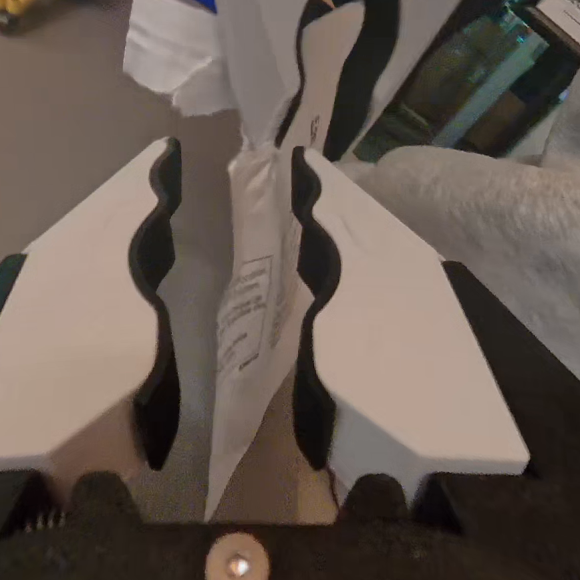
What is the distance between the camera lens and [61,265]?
89 millimetres

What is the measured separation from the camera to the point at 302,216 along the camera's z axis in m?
0.121

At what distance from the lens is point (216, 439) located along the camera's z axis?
0.157m

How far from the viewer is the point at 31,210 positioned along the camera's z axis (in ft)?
0.702

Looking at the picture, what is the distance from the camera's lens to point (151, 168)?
0.375ft

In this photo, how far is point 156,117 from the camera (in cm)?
32.8

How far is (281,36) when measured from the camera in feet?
0.368

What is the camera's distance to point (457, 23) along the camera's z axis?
1.175 metres

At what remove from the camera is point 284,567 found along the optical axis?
5.6 centimetres
